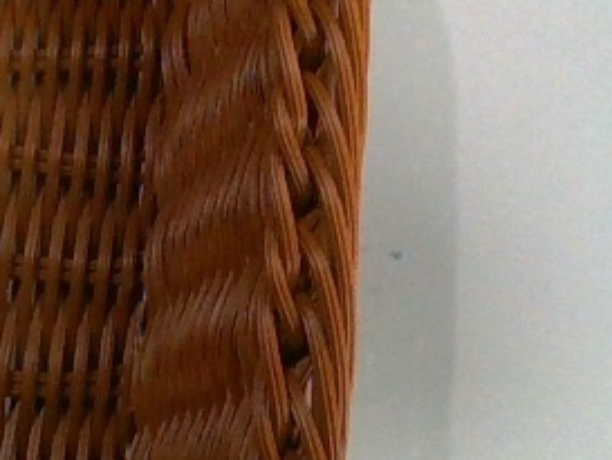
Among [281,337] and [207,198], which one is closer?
[281,337]

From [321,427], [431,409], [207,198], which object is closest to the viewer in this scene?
[321,427]

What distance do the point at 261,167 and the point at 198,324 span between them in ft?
0.116

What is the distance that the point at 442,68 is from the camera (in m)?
0.215

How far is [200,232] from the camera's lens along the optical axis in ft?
0.535

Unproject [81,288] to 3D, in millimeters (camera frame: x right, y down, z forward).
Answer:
(-47, 12, 183)

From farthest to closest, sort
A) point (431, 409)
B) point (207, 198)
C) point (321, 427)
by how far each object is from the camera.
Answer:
point (431, 409) → point (207, 198) → point (321, 427)

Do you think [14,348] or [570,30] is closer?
[14,348]

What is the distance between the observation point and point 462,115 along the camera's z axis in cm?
21.4

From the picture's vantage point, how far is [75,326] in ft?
0.594

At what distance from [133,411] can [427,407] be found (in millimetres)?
63

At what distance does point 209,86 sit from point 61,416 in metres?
0.073

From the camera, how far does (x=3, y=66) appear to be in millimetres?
191

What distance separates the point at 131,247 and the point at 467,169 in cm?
7.9

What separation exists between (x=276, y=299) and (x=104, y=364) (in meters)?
0.063

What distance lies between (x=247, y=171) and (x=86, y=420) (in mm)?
68

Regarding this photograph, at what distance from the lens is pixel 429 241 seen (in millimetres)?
205

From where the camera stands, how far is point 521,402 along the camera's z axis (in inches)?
7.87

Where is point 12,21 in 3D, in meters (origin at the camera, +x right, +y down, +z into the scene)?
(-0.066, -0.047, 0.195)

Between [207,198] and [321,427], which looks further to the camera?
[207,198]

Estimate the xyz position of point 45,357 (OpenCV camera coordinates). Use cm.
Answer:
(-5.4, 2.6, 18.0)

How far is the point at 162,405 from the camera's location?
6.56 inches

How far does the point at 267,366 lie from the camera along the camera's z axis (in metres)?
0.130
